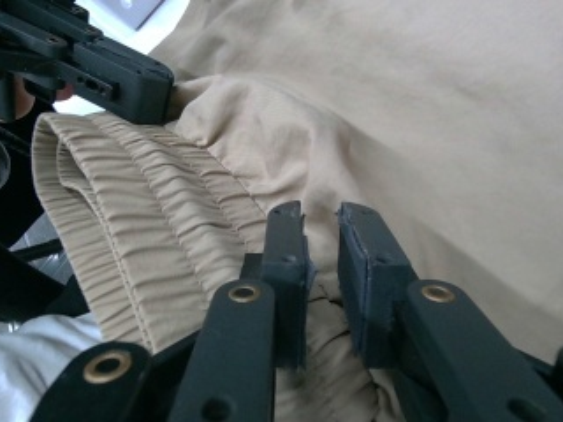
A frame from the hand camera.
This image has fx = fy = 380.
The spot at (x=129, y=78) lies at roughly 18.1 cm from the camera.
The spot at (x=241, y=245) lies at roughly 12.8 cm from the camera.
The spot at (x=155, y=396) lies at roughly 6.0 cm from the camera.
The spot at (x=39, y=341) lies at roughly 29.3 cm from the camera.
